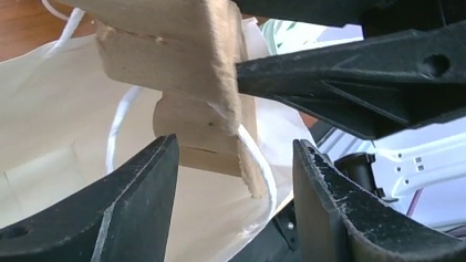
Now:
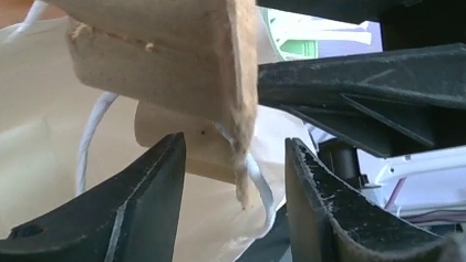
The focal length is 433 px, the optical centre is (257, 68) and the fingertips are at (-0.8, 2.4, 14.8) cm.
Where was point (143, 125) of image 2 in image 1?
[159, 124]
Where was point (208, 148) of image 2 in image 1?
[216, 138]
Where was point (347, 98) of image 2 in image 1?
[327, 85]
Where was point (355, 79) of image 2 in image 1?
[329, 64]
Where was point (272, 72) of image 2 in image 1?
[262, 64]
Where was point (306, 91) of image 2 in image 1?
[291, 79]
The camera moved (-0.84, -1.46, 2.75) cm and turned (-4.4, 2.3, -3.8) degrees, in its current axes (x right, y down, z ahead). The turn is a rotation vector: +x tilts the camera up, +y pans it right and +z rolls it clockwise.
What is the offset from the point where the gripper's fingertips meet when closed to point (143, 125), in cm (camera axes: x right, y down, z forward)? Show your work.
In image 1: (159, 124)
Lens distortion: small
Without the rotation = (159, 124) rotated by (4.4, -2.3, 3.8) degrees = (139, 84)
Shift in y = 84 - 125 = -41 px
Pixels from centre = 84 - 68 = 16 px
Depth = (focal length · move down - pixels from centre · move ahead) / shift = (433 · (-1.46) - 16 · 2.75) / (-41) = (-632.18 - 44) / (-41) = -676.18 / (-41) = 16.5 cm
Right of the camera = (x - centre x) · depth / focal length = (143 - 257) · 16.5 / 433 = -4.3 cm
Down from the camera = (y - centre y) · depth / focal length = (125 - 68) · 16.5 / 433 = 2.2 cm
From the fingertips = (right, down, depth) - fingertips = (-4.3, 2.2, 16.5) - (-0.8, 2.4, 14.8) = (-3.5, -0.2, 1.7) cm
Between the fingers? maybe
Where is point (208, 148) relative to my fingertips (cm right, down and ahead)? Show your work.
In image 1: (216, 138)
Lens distortion: small
Without the rotation = (216, 138) rotated by (4.4, -2.3, 3.8) degrees = (195, 101)
Shift in y = 101 - 148 = -47 px
Pixels from centre = 101 - 68 = 33 px
Depth = (focal length · move down - pixels from centre · move ahead) / shift = (433 · (-1.46) - 33 · 2.75) / (-47) = (-632.18 - 90.75) / (-47) = -722.93 / (-47) = 15.4 cm
Right of the camera = (x - centre x) · depth / focal length = (208 - 257) · 15.4 / 433 = -1.7 cm
Down from the camera = (y - centre y) · depth / focal length = (148 - 68) · 15.4 / 433 = 2.8 cm
From the fingertips = (right, down, depth) - fingertips = (-1.7, 2.8, 15.4) - (-0.8, 2.4, 14.8) = (-0.9, 0.4, 0.6) cm
Between the fingers? yes
